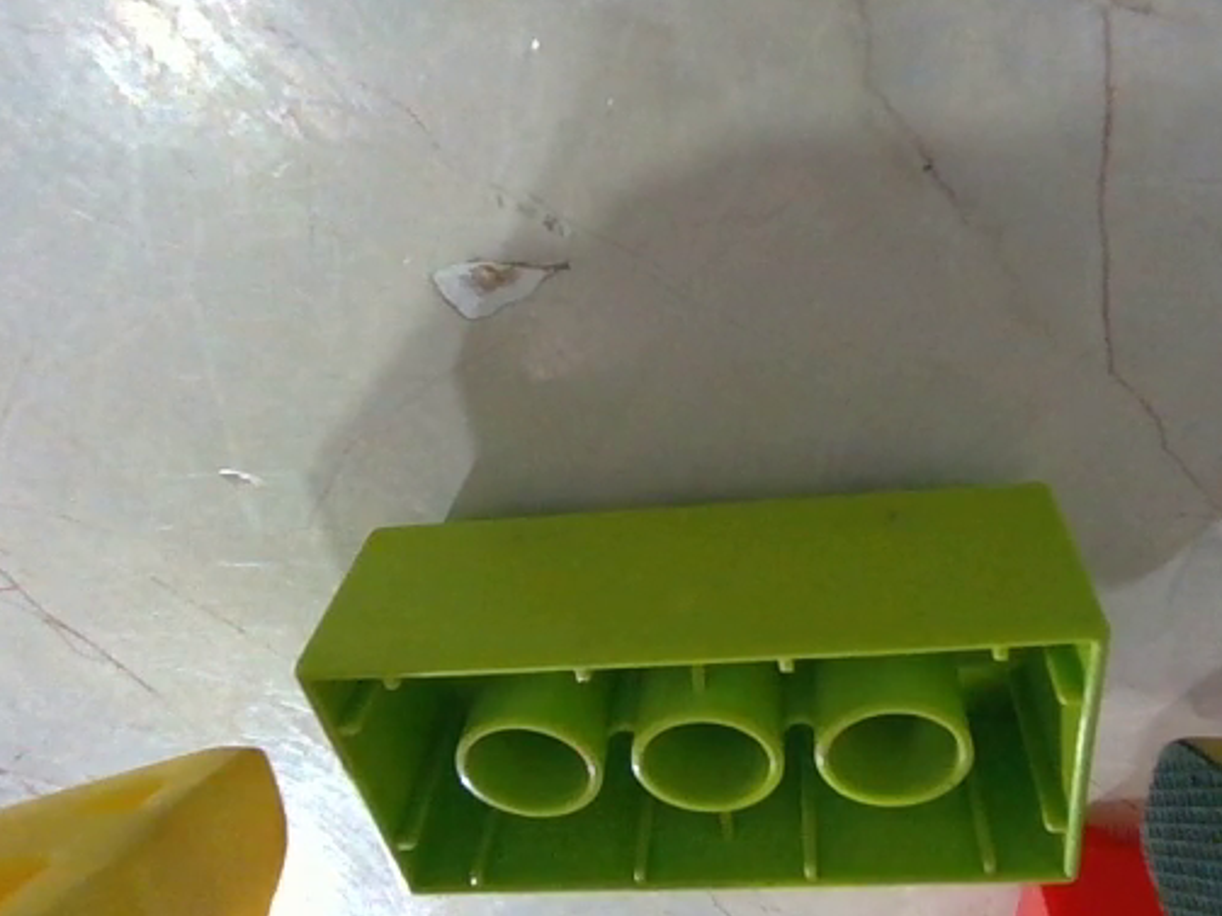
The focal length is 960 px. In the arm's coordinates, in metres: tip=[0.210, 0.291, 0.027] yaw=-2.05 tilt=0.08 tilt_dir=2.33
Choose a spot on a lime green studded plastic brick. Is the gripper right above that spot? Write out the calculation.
Lime green studded plastic brick: at (700, 581)
Spot straight below the gripper: (715, 798)
Gap right in the picture ≈ 0.000 m
Gap up in the picture ≈ 0.027 m
Picture right, in the arm's axes = (cos(yaw), sin(yaw)) = (cos(-2.05), sin(-2.05)) = (-0.461, -0.887)
Picture up, in the arm's axes = (-sin(yaw), cos(yaw)) = (0.887, -0.461)
Move = gap right × picture right + gap up × picture up = 0.000 × (-0.461, -0.887) + 0.027 × (0.887, -0.461) = (0.024, -0.012) m
New position = tip + move = (0.210, 0.291) + (0.024, -0.012) = (0.234, 0.279) m
Distance to move = √(0.024² + (-0.012)²) = 0.027 m
Lined up (within 0.02 m)? 0.027 ≥ 0.02, so no
